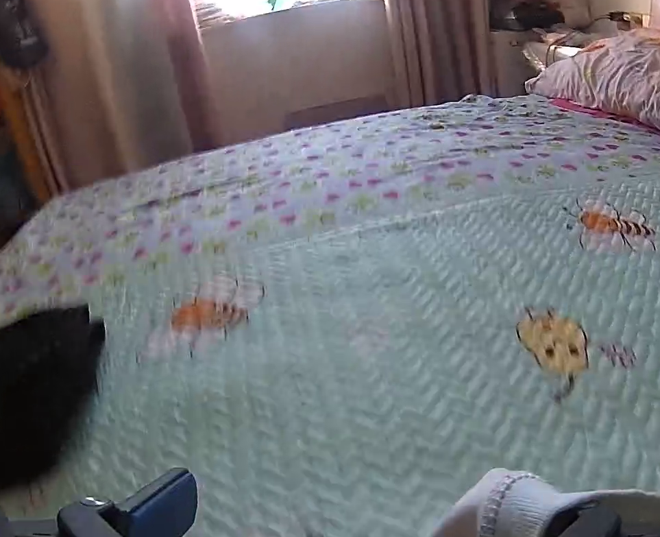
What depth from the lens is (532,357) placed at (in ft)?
1.530

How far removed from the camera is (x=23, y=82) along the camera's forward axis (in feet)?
5.627

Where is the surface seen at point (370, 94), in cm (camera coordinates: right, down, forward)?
(18.3, -82.3, 230.9)

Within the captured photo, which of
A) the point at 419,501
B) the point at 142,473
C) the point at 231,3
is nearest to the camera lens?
the point at 419,501

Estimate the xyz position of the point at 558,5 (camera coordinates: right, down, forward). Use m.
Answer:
(1.010, -1.249, 1.959)

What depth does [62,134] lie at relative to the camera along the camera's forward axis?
1916mm

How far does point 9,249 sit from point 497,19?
2.118 m

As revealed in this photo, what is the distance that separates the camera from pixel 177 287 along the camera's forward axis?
72.6 cm

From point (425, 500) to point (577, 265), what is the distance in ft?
1.283

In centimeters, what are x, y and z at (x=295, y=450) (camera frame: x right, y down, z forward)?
(-3.0, 15.4, 41.7)

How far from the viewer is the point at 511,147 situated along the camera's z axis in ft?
3.435

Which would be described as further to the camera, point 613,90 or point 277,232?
point 613,90

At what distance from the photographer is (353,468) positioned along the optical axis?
0.390 m

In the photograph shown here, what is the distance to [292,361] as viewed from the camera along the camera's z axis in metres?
0.528

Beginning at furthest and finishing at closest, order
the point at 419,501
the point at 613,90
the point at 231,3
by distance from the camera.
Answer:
the point at 231,3 > the point at 613,90 > the point at 419,501

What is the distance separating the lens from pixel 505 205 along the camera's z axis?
77.8cm

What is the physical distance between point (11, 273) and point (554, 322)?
3.373 feet

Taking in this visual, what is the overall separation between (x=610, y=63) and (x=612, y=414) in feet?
4.125

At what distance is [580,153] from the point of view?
98.0cm

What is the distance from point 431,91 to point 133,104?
4.320ft

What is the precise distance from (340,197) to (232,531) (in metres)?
0.665

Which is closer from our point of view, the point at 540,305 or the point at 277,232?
the point at 540,305

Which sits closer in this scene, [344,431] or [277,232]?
[344,431]
